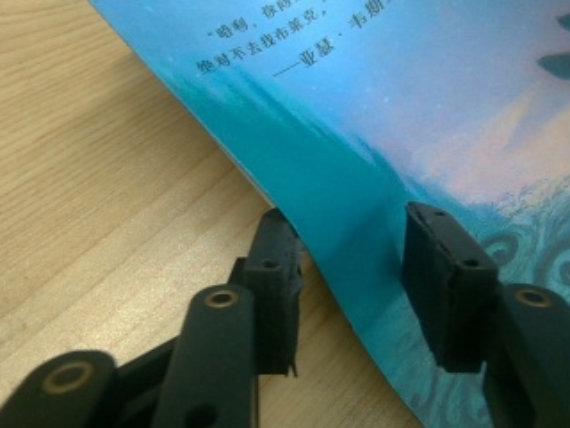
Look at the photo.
the spot at pixel (437, 50) camera distance = 17 centimetres.
depth difference (the spot at pixel (560, 229) farther than the spot at pixel (394, 359)) = 3 centimetres.
range the spot at pixel (467, 209) to the spot at pixel (357, 195) = 5 centimetres.
the spot at pixel (467, 209) or the spot at pixel (437, 63) farther away = The spot at pixel (437, 63).
depth order the spot at pixel (357, 195) vs the spot at pixel (376, 104) - farther = The spot at pixel (376, 104).
